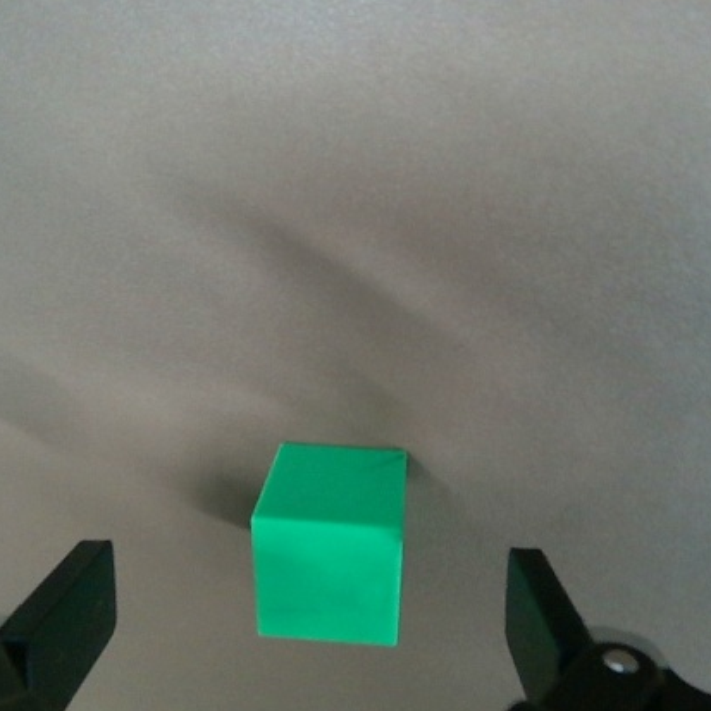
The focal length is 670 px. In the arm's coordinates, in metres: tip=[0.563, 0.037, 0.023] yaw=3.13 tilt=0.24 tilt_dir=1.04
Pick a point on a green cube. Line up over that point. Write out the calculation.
Green cube: at (331, 544)
Spot straight below the gripper: (311, 588)
Gap right in the image ≈ 0.009 m
Gap up in the image ≈ 0.025 m
Image right, in the arm's axes = (cos(yaw), sin(yaw)) = (cos(3.13), sin(3.13)) = (-1.000, 0.012)
Image up, in the arm's axes = (-sin(yaw), cos(yaw)) = (-0.012, -1.000)
Move = gap right × image right + gap up × image up = 0.009 × (-1.000, 0.012) + 0.025 × (-0.012, -1.000) = (-0.009, -0.025) m
Goal = tip + move = (0.563, 0.037) + (-0.009, -0.025) = (0.554, 0.012) m
Length of the move = √((-0.009)² + (-0.025)²) = 0.027 m
Lined up to begin with (within 0.02 m)? 0.027 ≥ 0.02, so no
